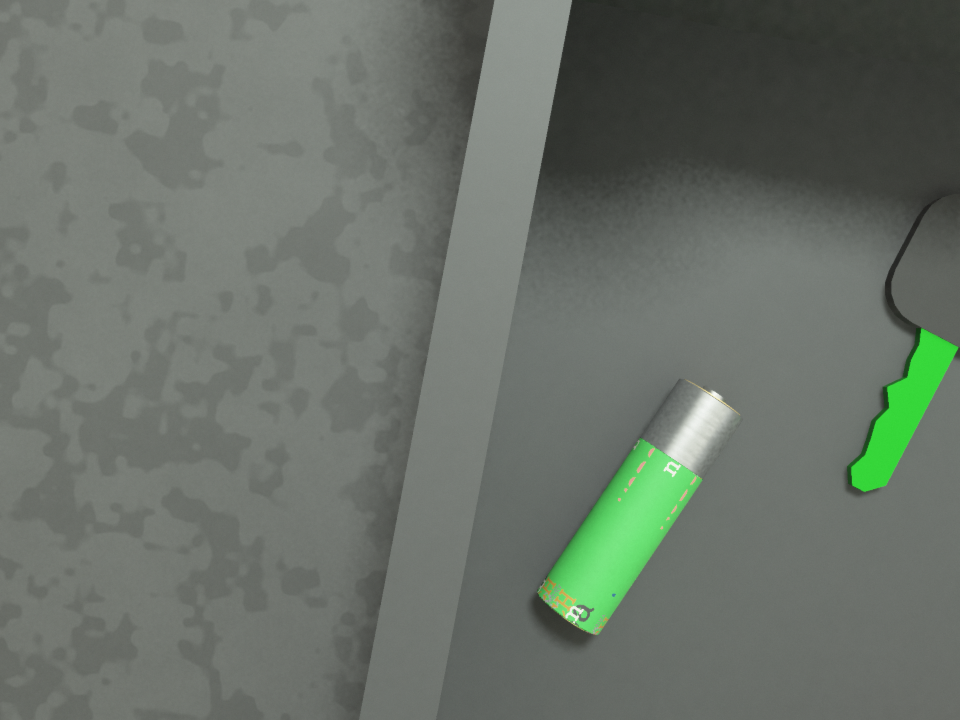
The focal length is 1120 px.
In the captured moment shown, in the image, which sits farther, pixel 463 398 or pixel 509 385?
pixel 509 385

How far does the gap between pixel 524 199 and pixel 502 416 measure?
79 mm

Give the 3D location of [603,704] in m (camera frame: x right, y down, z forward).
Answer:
(0.025, 0.068, 0.222)

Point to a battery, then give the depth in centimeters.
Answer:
[639, 505], 20.7 centimeters

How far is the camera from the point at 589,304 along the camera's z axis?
0.221m

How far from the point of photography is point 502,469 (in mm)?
221

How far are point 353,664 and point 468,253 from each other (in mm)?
110

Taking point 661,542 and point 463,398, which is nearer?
point 463,398

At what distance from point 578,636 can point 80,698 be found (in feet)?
0.332

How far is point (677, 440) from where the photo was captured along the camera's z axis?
0.207 meters

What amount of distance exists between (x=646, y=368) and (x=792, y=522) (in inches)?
1.66

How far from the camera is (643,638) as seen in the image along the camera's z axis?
222 mm

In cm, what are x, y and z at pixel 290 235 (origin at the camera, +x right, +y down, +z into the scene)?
(-3.8, -2.5, 22.4)

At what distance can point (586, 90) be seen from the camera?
0.723 feet

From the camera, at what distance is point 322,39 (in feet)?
0.733

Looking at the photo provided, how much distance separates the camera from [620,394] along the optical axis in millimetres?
221

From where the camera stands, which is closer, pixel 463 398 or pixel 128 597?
pixel 463 398

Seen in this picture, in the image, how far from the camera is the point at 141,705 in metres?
0.225
